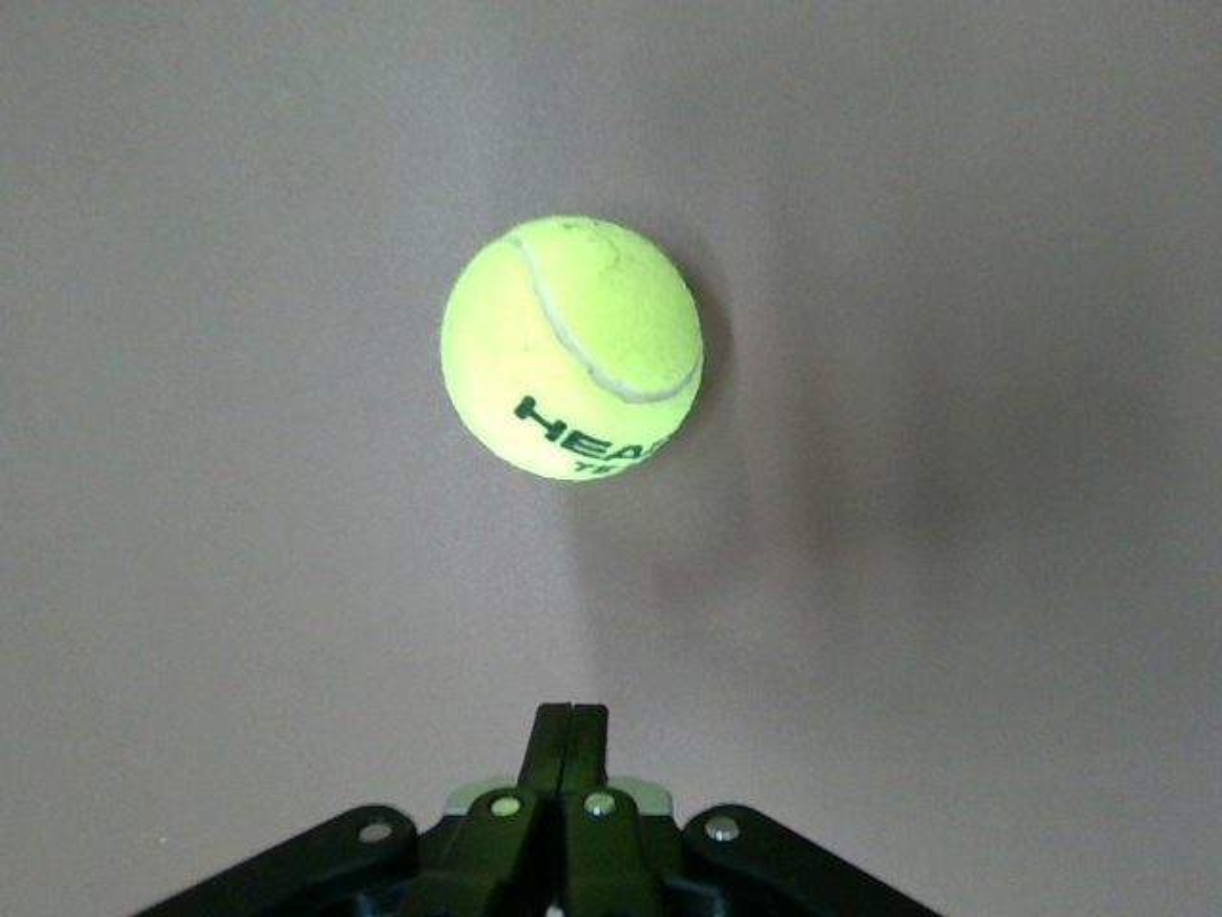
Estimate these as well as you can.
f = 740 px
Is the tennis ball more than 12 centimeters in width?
No.
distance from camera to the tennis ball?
Approx. 16.0 centimeters.
